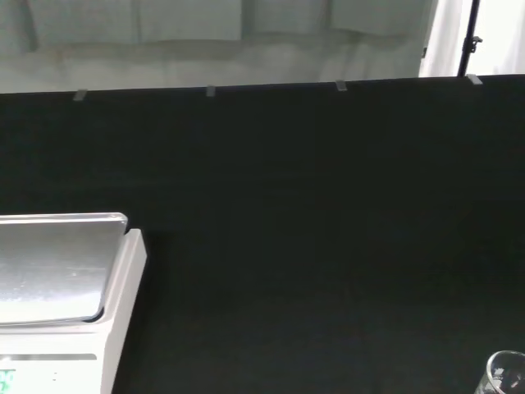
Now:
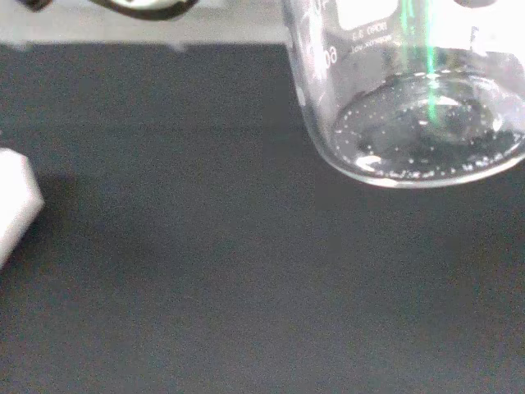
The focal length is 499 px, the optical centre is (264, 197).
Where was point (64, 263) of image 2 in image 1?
[168, 299]
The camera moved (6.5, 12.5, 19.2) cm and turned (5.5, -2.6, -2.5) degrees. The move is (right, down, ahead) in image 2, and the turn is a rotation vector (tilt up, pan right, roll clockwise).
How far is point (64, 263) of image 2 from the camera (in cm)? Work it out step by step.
In image 1: (168, 299)
Lens distortion: small
Without the rotation = (168, 299) rotated by (-5.5, 2.6, 2.5) degrees = (184, 345)
Parallax in x = 184 - 64 = 120 px
Pixels from centre = 184 - 264 = -80 px
Depth = (focal length * move right - pixels from centre * move ahead) / parallax = (499 * 6.5 - (-80) * 19.2) / 120 = (3243.5 - (-1536)) / 120 = 4779.5 / 120 = 39.8 cm
